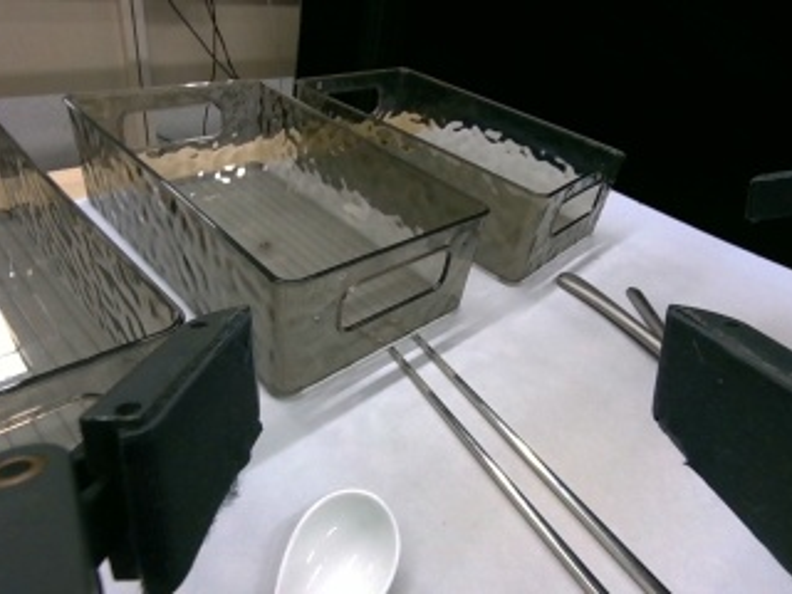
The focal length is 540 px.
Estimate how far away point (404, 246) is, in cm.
28.1
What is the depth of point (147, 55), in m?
1.446
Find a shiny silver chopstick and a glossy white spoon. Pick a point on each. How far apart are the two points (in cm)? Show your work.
Shiny silver chopstick: pixel (568, 553), depth: about 23.6 cm
Glossy white spoon: pixel (345, 543), depth: about 22.2 cm
Offset in the image plane: about 9.7 cm
Depth offset = 23.6 - 22.2 = 1.4 cm
Distance = sqrt(offset in the image plane^2 + depth offset^2) = sqrt(9.7^2 + 1.4^2) = 9.8 cm
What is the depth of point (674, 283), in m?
0.451
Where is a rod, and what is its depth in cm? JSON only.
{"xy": [580, 290], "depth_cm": 41.0}
